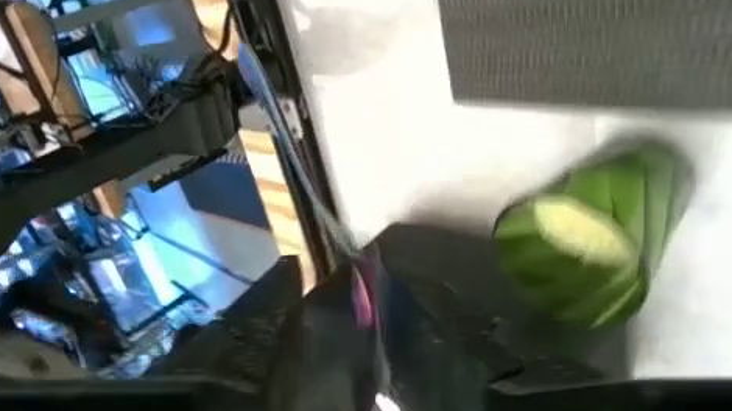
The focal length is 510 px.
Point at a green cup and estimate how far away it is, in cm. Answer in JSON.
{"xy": [592, 232], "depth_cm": 29.2}
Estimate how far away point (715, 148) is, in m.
0.313
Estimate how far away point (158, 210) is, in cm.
387.4
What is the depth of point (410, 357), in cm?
8.0
